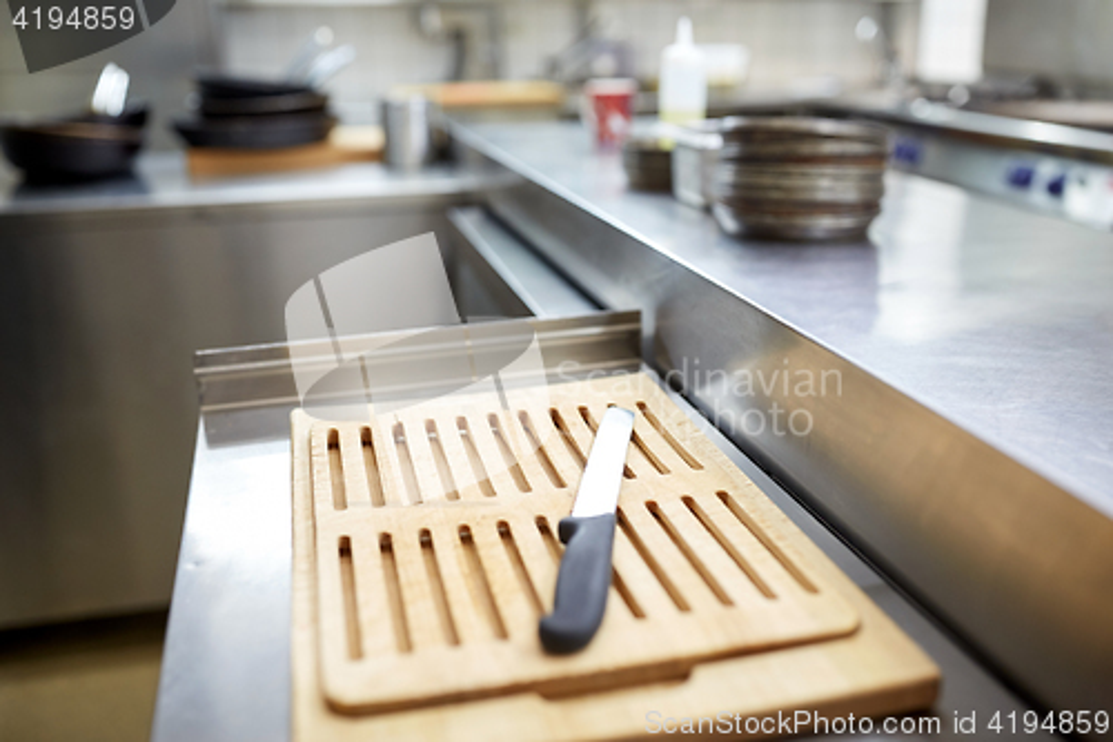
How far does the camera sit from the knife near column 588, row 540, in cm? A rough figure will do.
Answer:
98cm
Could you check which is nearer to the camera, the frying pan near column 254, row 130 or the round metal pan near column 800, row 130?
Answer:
The round metal pan
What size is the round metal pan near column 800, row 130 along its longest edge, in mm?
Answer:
156mm
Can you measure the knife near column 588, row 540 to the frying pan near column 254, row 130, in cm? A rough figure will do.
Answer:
150cm
